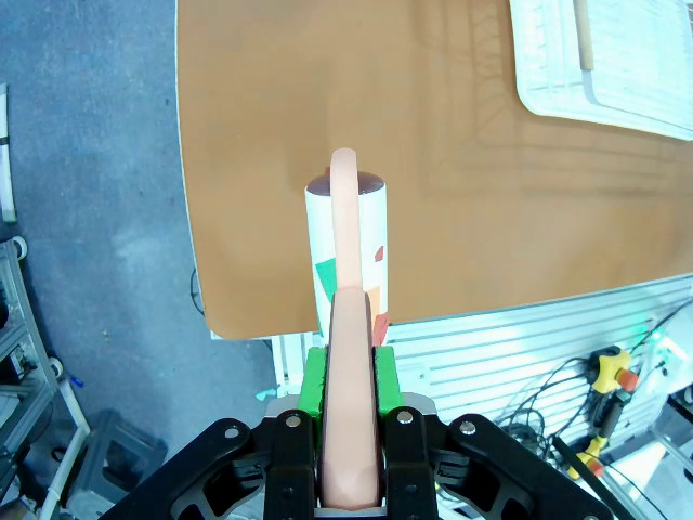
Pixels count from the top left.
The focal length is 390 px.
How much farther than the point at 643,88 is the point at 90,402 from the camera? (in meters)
About 0.881 metres.
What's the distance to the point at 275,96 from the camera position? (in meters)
About 0.369 metres.
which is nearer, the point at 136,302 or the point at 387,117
The point at 387,117.
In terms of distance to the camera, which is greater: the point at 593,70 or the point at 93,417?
The point at 93,417.
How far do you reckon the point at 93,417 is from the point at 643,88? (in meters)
About 1.970 metres.
